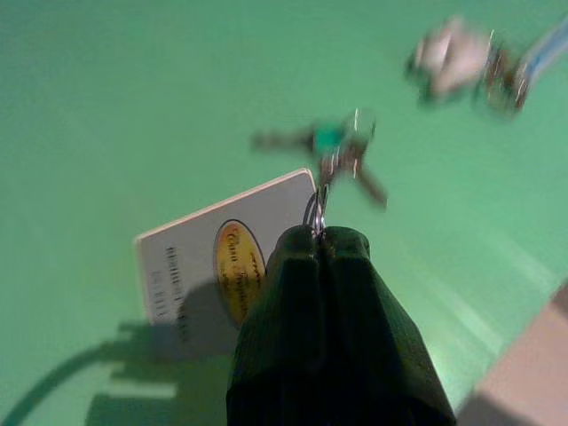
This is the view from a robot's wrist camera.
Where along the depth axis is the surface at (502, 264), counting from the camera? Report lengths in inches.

about 6.4 in

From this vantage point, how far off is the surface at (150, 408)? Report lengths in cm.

about 13.5 cm

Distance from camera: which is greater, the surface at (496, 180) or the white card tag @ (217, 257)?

the surface at (496, 180)

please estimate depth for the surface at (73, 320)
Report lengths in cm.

about 14.9 cm

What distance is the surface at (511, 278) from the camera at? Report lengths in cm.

about 16.0 cm

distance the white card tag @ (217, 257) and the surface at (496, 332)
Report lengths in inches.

about 4.8 in

